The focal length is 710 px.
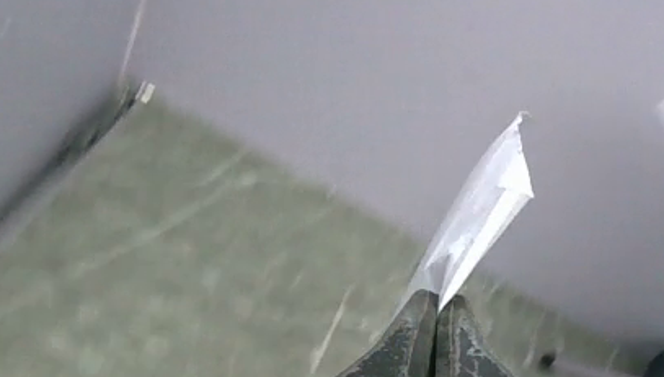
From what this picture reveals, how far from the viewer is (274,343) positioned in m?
0.671

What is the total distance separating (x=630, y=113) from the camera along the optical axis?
663 millimetres

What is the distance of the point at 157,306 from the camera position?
0.656 m

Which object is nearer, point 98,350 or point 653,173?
point 98,350

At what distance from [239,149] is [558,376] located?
1.452ft

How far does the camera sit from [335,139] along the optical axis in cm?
79.3

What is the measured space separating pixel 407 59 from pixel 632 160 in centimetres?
25.4

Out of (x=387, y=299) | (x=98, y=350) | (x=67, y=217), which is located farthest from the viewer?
(x=387, y=299)

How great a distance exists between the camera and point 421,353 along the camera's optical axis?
104mm

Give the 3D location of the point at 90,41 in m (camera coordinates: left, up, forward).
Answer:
(0.206, 0.128, 0.676)

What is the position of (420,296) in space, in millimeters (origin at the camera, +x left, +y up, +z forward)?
(-17, -21, 135)

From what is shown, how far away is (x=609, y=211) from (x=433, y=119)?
219mm

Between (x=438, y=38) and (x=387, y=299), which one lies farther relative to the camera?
(x=387, y=299)

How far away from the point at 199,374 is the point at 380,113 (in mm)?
316

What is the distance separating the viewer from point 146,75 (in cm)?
81.8

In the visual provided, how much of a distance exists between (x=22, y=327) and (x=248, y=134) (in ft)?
1.039

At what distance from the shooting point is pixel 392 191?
81.1cm

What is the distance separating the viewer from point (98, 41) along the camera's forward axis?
0.699 metres

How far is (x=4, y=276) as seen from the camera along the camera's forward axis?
2.052 ft

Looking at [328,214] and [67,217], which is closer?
[67,217]

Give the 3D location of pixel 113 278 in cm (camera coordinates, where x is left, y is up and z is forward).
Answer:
(18.5, -7.9, 65.9)

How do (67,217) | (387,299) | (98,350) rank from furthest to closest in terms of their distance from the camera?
(387,299), (67,217), (98,350)
